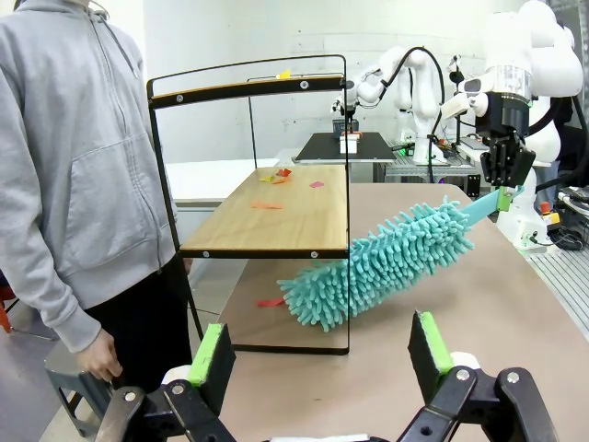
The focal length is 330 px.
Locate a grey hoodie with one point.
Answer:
[74,166]

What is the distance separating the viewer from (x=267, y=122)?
11.289 ft

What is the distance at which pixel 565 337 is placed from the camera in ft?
1.237

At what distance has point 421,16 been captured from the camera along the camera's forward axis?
2790 millimetres

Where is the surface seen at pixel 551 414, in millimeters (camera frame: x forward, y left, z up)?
(272, -295, -208)

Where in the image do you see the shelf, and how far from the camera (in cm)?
(248, 89), 29.7 cm

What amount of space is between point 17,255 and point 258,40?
342.4 cm

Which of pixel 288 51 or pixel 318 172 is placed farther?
pixel 288 51

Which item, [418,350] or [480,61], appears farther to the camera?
[480,61]

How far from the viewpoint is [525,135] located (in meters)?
0.393

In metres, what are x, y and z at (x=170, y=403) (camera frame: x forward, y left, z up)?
(0.089, 0.040, -0.051)

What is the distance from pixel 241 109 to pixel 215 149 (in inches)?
36.25

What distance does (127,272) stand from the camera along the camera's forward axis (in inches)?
21.95

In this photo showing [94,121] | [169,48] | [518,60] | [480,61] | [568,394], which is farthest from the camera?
[480,61]

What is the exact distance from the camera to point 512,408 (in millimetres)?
77

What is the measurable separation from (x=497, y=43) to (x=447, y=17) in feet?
10.990

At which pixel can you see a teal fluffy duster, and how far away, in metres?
(382,261), 0.418 metres

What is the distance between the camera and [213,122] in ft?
8.826

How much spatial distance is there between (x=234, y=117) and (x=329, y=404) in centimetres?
325.2

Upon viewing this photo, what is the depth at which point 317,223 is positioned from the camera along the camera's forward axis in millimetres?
421
